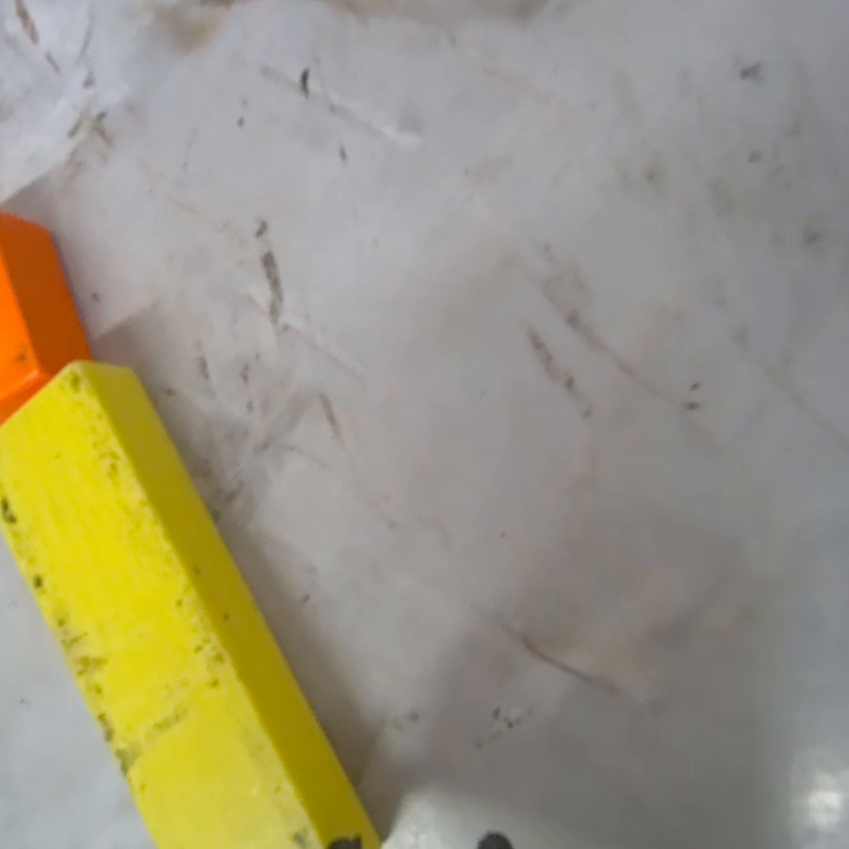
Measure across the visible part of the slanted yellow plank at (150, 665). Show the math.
True span ≈ 3.1 cm
Edge pixels: (86, 699), (258, 609)
Apparent span = sqrt((258 - 86)^2 + (699 - 609)^2) = 194 px
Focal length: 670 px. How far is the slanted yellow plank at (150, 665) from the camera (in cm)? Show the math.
Distance = focal length * true span / apparent span = 670 * 3.1 / 194 = 10.7 cm
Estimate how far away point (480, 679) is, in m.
0.106
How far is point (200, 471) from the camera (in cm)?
11.8
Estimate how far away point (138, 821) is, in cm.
12.6
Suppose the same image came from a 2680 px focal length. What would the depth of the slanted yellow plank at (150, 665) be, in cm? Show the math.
Distance = focal length * true span / apparent span = 2680 * 3.1 / 194 = 42.8 cm
